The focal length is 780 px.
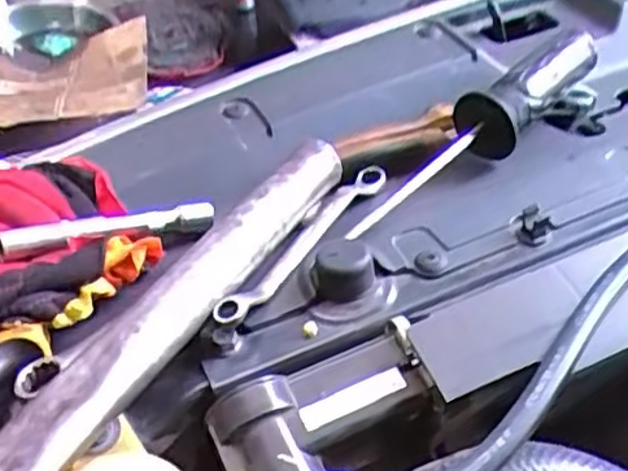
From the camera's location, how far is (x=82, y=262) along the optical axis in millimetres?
396

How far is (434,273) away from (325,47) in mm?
247

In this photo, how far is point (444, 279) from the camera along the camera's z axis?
16.11 inches

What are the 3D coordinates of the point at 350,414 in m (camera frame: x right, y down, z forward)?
(0.016, 0.079, 0.343)

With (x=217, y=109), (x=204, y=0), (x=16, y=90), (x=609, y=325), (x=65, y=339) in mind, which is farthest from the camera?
(x=204, y=0)

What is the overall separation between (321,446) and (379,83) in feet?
0.974

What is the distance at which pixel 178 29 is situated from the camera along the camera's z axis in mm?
1920

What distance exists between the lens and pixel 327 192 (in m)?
0.452

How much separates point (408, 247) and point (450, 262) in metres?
0.030

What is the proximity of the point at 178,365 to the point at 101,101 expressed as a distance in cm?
163.9

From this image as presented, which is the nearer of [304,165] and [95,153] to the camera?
[304,165]

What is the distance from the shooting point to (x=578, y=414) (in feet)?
1.244

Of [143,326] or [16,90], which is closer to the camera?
[143,326]

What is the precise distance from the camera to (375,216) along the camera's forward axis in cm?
43.6

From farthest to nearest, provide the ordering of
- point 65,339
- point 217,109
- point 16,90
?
point 16,90 → point 217,109 → point 65,339

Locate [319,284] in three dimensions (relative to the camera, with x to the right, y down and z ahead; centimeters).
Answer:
(0.3, 2.5, 40.0)

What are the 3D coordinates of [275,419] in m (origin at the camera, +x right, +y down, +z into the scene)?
(-0.017, 0.080, 0.338)

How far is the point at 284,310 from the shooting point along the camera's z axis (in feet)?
1.314

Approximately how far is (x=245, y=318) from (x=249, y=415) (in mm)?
62

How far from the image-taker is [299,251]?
0.432 metres

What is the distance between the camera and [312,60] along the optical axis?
1.892 ft

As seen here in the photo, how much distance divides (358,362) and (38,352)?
15.2 cm
